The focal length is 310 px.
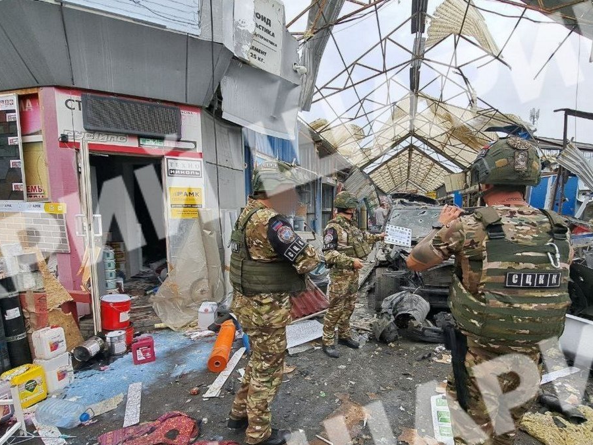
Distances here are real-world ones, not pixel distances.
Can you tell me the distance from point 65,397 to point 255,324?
2.17 metres

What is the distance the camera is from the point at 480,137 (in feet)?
40.2

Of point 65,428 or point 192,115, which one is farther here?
point 192,115

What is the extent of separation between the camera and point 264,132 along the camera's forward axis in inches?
256

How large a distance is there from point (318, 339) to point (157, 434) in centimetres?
221

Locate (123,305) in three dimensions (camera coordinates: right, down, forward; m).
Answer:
(-2.10, 1.02, 3.99)

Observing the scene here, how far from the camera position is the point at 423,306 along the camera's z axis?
13.5ft

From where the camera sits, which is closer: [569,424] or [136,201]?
[569,424]

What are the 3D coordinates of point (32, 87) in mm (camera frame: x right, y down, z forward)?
(-3569, -1841, 4525)

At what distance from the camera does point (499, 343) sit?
1.66m

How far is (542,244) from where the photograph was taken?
157cm

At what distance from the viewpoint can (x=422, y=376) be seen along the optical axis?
3.29 metres

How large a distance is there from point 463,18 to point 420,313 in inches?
289

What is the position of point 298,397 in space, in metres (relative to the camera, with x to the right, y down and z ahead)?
(0.03, 1.68, 3.01)

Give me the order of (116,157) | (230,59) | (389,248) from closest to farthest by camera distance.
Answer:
1. (230,59)
2. (389,248)
3. (116,157)

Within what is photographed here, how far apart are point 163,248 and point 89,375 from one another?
5.73 metres

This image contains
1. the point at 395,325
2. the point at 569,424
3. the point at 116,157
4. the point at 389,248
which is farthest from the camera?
the point at 116,157

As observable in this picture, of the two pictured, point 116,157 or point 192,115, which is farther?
point 116,157

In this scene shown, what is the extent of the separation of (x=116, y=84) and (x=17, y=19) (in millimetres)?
1117

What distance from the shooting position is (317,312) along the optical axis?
15.9 feet

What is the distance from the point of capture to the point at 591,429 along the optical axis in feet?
7.77

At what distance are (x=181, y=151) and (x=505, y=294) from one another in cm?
494

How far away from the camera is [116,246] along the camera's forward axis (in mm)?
7434
